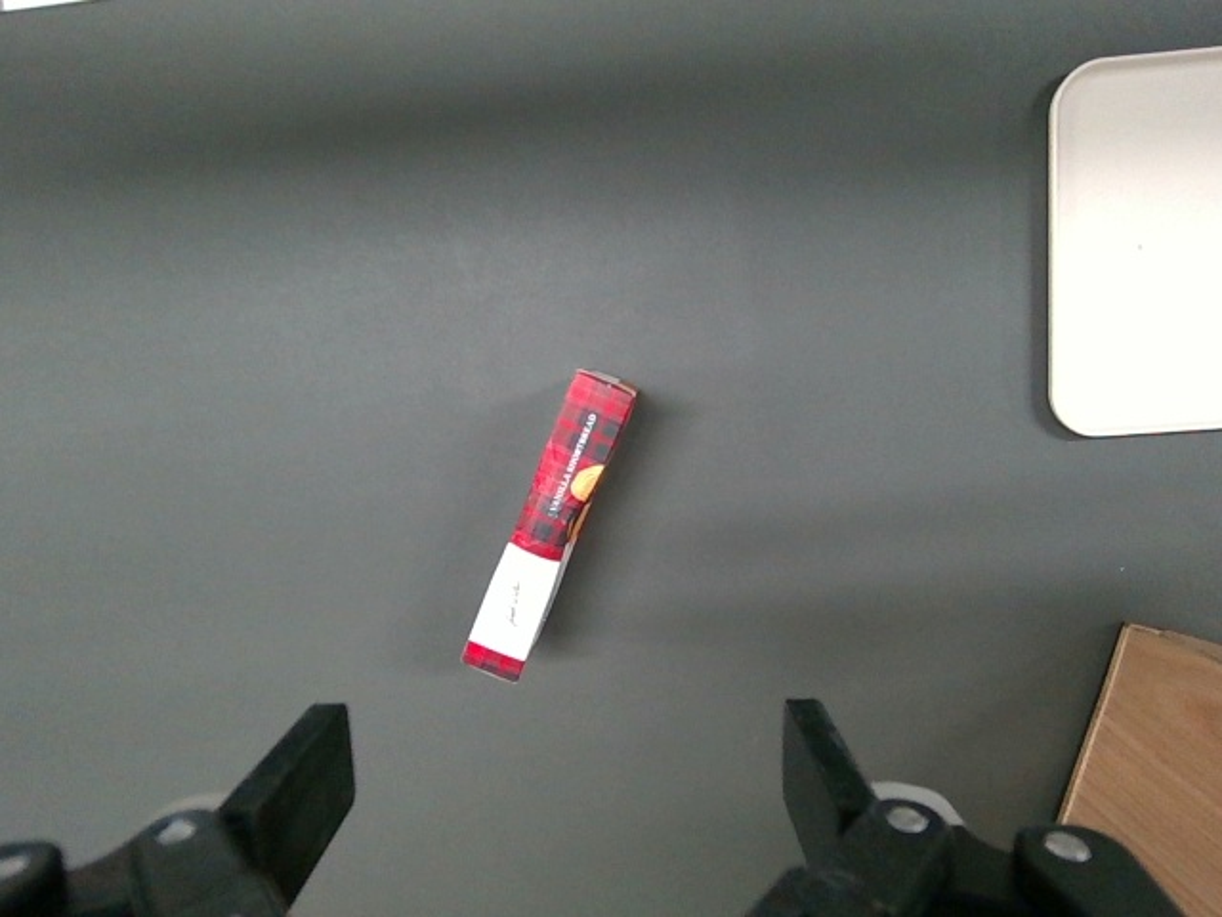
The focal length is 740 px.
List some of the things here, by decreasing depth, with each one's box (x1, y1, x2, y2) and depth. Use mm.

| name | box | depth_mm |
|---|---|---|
| white plastic tray | [1050, 48, 1222, 436] | 515 |
| brown wooden box | [1060, 625, 1222, 915] | 503 |
| red and white box | [462, 371, 638, 682] | 489 |

